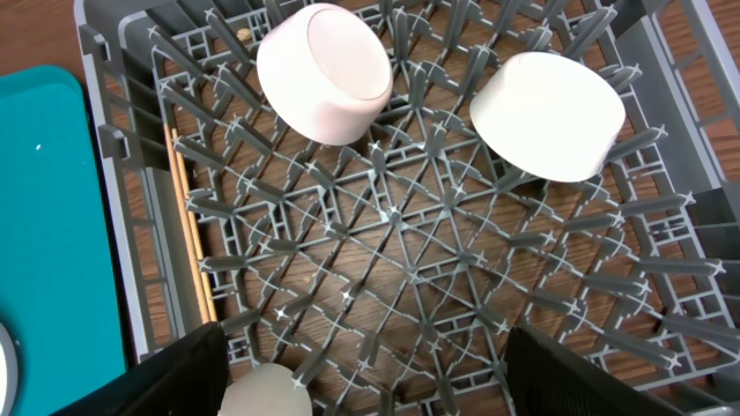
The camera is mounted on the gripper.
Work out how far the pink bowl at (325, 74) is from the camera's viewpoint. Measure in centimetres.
27.9

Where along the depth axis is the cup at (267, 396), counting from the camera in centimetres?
28.7

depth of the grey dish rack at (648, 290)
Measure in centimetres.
26.5

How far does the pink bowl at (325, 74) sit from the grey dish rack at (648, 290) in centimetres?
28.1

